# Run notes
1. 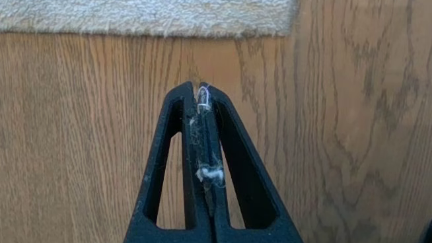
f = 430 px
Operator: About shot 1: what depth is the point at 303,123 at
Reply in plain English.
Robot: In camera coordinates, the point at 303,123 has a depth of 18.9 inches.
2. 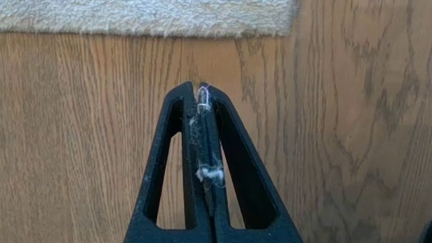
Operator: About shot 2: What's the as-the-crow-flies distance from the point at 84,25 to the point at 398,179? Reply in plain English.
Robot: The segment joining the point at 84,25 and the point at 398,179 has a length of 15.4 inches.
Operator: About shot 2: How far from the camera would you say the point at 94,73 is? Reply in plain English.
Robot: The point at 94,73 sits 17.1 inches from the camera.
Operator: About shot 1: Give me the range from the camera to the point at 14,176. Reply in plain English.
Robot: The distance from the camera to the point at 14,176 comes out to 18.8 inches.
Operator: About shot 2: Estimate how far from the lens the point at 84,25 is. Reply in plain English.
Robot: The distance from the camera to the point at 84,25 comes out to 15.6 inches.
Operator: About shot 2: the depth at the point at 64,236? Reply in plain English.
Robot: The estimated depth of the point at 64,236 from the camera is 20.4 inches.
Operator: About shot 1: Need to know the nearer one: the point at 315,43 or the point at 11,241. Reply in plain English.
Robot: The point at 315,43 and the point at 11,241 differ in depth, and the closer of them is the point at 315,43.
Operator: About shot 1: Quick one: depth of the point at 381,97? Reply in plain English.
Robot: The distance from the camera to the point at 381,97 is 18.7 inches.
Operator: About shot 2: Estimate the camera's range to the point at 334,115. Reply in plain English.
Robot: The z-distance from the camera to the point at 334,115 is 18.9 inches.
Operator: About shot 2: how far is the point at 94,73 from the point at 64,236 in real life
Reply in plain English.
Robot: As the crow flies, the point at 64,236 to the point at 94,73 is 8.8 inches.
